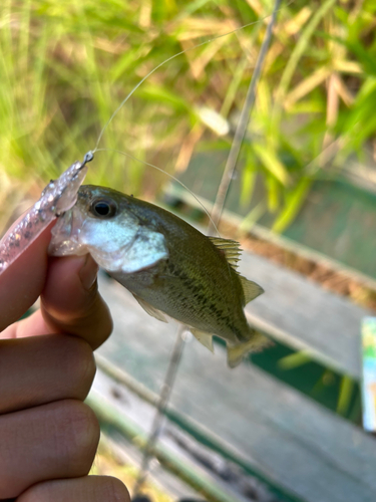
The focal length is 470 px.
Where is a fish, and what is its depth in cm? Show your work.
Pixel: (163, 265)
Opposite edges: (75, 205), (266, 339)
Apparent span = sqrt((266 - 75)^2 + (339 - 205)^2) = 233 px
Physical span ≈ 7.3 cm
Depth = focal length * physical span / apparent span = 470 * 7.3 / 233 = 14.7 cm
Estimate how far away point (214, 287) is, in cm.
15.8
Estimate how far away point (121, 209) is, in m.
0.15
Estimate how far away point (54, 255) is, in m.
0.15
